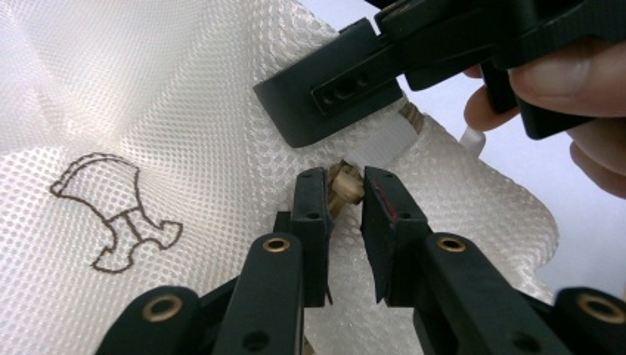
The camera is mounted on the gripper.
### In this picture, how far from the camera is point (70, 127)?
About 19.7 centimeters.

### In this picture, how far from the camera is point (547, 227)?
About 11.1 centimeters.

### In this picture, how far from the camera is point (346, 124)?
About 9.5 centimeters.

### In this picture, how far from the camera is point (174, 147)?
About 19.6 centimeters.

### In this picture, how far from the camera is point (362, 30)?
About 8.3 centimeters.

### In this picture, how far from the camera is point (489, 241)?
About 11.3 centimeters.

